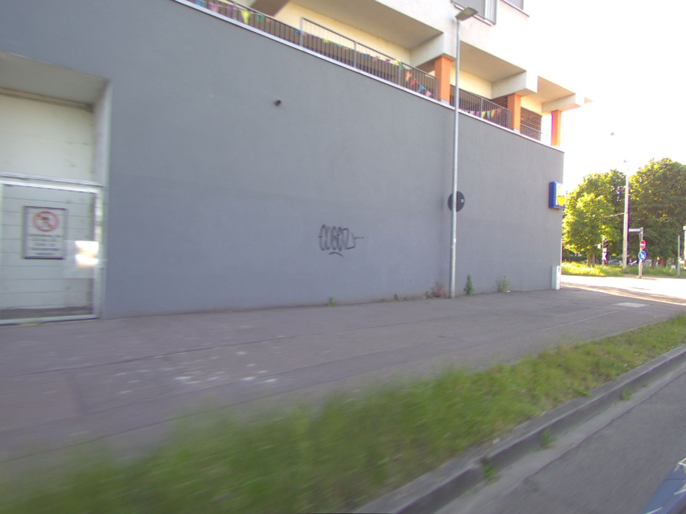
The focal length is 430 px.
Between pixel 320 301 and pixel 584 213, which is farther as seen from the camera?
pixel 584 213

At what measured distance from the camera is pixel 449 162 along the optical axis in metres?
12.8

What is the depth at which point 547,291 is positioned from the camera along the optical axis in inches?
579

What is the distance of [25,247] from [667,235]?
58.4m

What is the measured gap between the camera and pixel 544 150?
53.9 feet

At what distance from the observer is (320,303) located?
391 inches

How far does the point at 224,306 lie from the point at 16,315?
3.27 m

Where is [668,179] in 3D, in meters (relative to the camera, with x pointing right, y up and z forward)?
(35.75, 8.22, 45.98)

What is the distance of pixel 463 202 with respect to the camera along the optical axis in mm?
12264

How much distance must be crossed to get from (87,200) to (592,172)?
195 ft

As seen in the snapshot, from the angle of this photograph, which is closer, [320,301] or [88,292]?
[88,292]

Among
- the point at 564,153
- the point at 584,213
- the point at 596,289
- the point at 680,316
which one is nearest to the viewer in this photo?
the point at 680,316

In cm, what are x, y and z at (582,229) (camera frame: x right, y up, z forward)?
(2637, 294, 4643)

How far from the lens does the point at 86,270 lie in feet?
28.1

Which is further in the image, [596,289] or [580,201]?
[580,201]

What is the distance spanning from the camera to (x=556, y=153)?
1692 cm

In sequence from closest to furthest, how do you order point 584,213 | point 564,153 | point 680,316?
point 680,316 < point 564,153 < point 584,213

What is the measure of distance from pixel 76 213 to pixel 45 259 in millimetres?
991

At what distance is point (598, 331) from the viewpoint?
757 centimetres

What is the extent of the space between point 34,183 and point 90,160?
83.6 inches

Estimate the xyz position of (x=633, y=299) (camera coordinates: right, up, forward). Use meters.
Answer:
(9.22, -1.29, 13.35)

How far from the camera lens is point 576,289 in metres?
16.6

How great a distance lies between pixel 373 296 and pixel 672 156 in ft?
170
